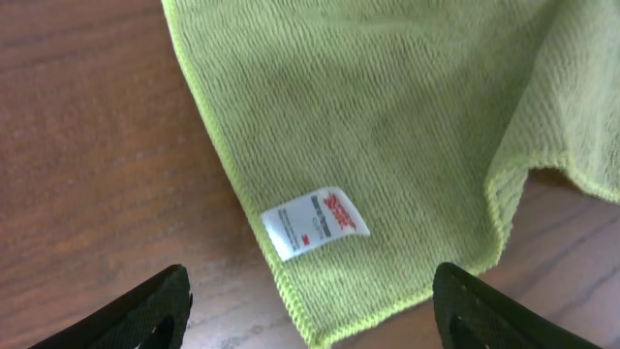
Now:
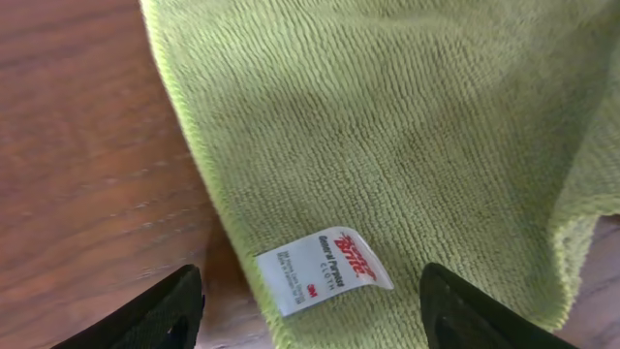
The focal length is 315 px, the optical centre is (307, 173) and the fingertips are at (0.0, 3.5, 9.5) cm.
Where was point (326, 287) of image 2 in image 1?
[317, 237]
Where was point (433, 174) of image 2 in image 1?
[401, 146]
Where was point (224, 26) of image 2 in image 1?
[234, 27]
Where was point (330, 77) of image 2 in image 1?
[319, 68]
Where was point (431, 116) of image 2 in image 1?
[400, 100]
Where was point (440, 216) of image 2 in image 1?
[407, 180]
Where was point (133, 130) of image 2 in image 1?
[157, 112]
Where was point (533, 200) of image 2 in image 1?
[480, 167]
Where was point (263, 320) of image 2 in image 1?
[266, 264]
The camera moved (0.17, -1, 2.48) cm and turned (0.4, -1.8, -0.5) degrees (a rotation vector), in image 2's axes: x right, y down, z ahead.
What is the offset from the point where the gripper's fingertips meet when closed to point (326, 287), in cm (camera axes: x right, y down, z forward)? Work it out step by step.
Match in image 1: (317, 237)
Lens distortion: small
Without the rotation = (317, 237) rotated by (-0.4, 1.8, 0.5) degrees = (326, 240)
Parallax in y = 240 − 287 = -47 px
Pixels from centre = 240 − 173 = 67 px
Depth = (focal length × move down − pixels from centre × move ahead) / parallax = (315 × (-1) − 67 × 2.48) / (-47) = (-315 − 166.16) / (-47) = -481.16 / (-47) = 10.2 cm
Right of the camera = (x − centre x) × depth / focal length = (326 − 307) × 10.2 / 315 = 0.6 cm
Down from the camera = (y − centre y) × depth / focal length = (287 − 173) × 10.2 / 315 = 3.7 cm
From the fingertips = (right, down, depth) − fingertips = (0.6, 3.7, 10.2) − (0.0, 3.5, 9.5) = (0.6, 0.2, 0.7) cm
Between the fingers? maybe
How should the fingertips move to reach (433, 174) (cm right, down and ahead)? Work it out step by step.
Match in image 1: (401, 146)
Lens distortion: small
Without the rotation = (401, 146) rotated by (-0.4, 1.8, 0.5) degrees = (412, 149)
Parallax in y = 149 − 174 = -25 px
Pixels from centre = 149 − 173 = -24 px
Depth = (focal length × move down − pixels from centre × move ahead) / parallax = (315 × (-1) − (-24) × 2.48) / (-25) = (-315 − (-59.52)) / (-25) = -255.48 / (-25) = 10.2 cm
Right of the camera = (x − centre x) × depth / focal length = (433 − 307) × 10.2 / 315 = 4.1 cm
Down from the camera = (y − centre y) × depth / focal length = (174 − 173) × 10.2 / 315 = 0.0 cm
From the fingertips = (right, down, depth) − fingertips = (4.1, 0.0, 10.2) − (0.0, 3.5, 9.5) = (4.1, -3.5, 0.7) cm
Between the fingers? no
